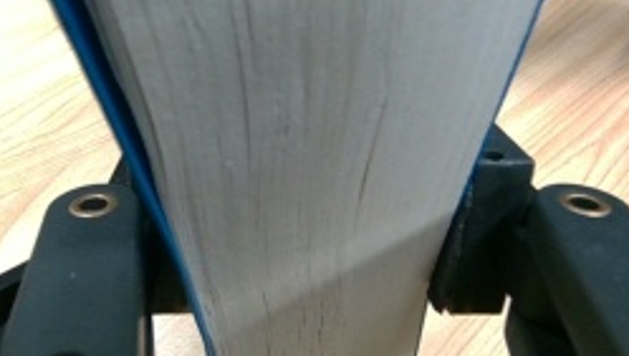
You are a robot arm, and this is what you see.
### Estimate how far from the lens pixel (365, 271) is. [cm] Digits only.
8.2

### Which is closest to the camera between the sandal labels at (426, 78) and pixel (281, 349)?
Not in this picture.

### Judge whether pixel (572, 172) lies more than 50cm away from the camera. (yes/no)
No.

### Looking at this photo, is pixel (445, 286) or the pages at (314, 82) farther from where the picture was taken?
pixel (445, 286)

